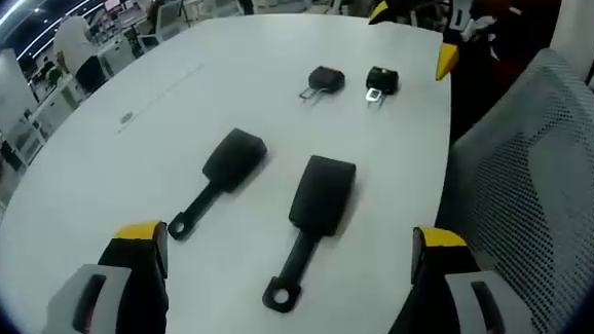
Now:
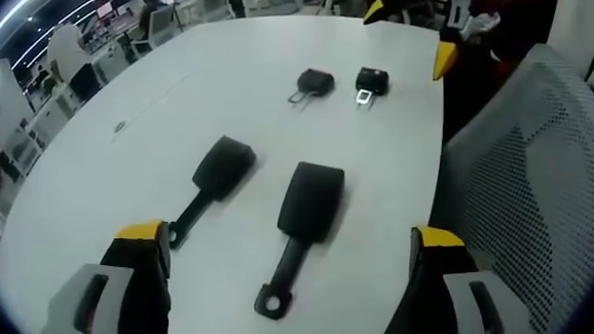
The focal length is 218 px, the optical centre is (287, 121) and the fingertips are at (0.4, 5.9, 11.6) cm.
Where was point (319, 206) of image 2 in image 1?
[329, 200]
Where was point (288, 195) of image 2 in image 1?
[300, 189]
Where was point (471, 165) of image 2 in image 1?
[477, 165]
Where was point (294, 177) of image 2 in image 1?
[306, 170]
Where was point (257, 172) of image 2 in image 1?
[268, 165]
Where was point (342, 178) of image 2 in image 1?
[354, 173]
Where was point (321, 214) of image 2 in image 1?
[331, 208]
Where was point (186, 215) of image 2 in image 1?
[194, 206]
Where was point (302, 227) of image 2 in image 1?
[313, 221]
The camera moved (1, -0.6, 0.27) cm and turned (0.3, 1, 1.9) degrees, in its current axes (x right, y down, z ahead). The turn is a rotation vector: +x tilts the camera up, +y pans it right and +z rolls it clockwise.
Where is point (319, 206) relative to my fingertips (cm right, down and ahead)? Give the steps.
Same point in image 1: (329, 200)
Lens distortion: too large to triangulate
Depth ≈ 18.6 cm
Right of the camera ≈ 2.8 cm
Down from the camera ≈ 7.8 cm
From the fingertips = (right, down, depth) - fingertips = (2.8, 7.8, 18.6) - (0.4, 5.9, 11.6) = (2.4, 1.9, 7.0) cm
Between the fingers? no
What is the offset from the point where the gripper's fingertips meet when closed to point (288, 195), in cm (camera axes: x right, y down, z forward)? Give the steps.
Same point in image 1: (300, 189)
Lens distortion: too large to triangulate
Depth ≈ 19.8 cm
Right of the camera ≈ 0.0 cm
Down from the camera ≈ 7.1 cm
From the fingertips = (right, down, depth) - fingertips = (0.0, 7.1, 19.8) - (0.4, 5.9, 11.6) = (-0.4, 1.2, 8.2) cm
Between the fingers? no
